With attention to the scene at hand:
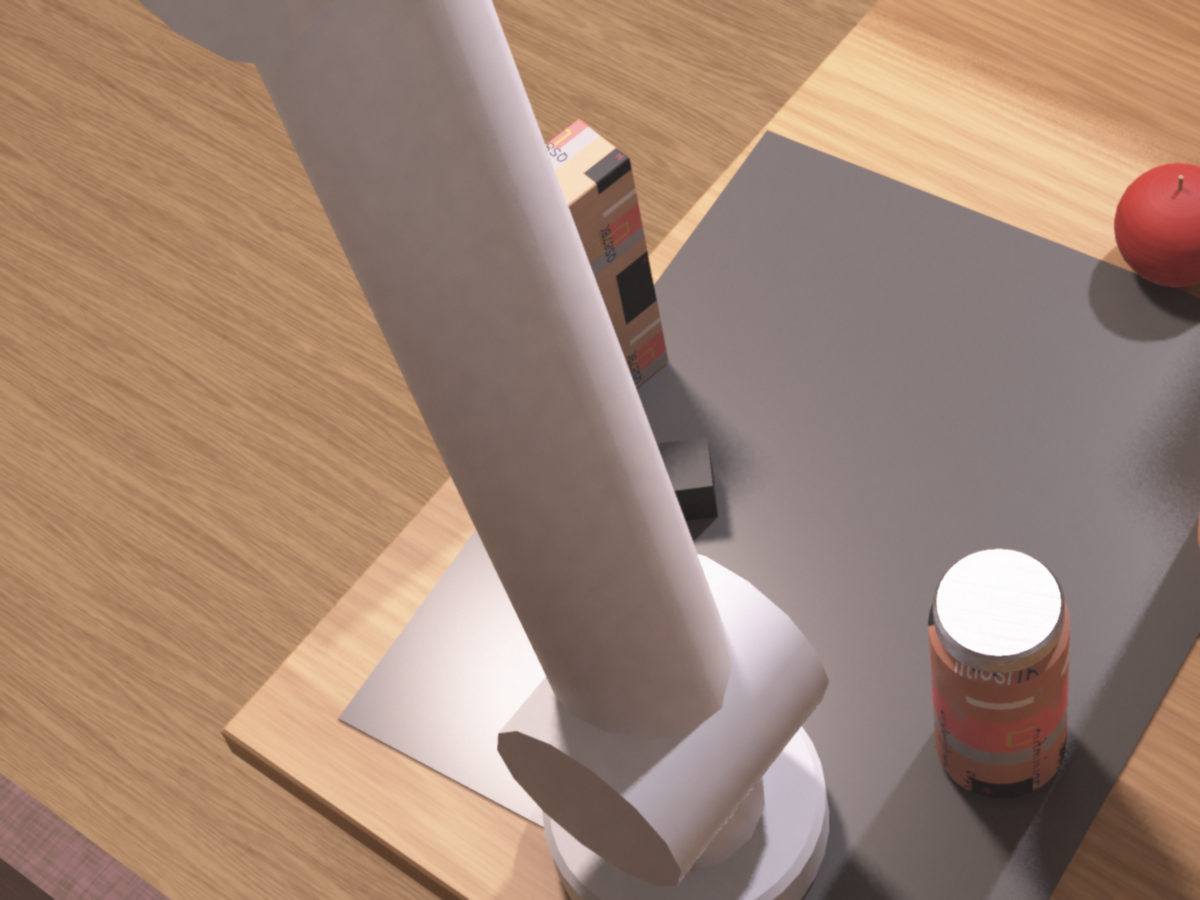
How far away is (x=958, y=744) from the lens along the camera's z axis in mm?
1272

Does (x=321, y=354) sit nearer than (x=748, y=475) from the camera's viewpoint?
No

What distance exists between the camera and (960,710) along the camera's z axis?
1240mm

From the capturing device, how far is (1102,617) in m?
1.357

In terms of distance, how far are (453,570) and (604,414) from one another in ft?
1.392

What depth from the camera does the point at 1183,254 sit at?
1421 millimetres

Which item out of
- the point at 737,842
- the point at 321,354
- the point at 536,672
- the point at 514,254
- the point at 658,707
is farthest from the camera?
the point at 321,354

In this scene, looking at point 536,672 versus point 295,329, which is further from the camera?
point 295,329

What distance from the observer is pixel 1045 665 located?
1.206m

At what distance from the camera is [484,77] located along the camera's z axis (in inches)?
34.87

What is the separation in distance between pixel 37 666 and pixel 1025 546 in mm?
1189

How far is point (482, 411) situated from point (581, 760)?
22.9cm

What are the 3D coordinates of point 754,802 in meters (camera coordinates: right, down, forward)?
(0.074, 0.169, 1.263)

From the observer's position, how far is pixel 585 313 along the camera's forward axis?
986mm

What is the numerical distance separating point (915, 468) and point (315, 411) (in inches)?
43.41

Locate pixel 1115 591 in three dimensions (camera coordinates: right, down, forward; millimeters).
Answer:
(268, 74, 1364)

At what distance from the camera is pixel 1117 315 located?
4.790 ft
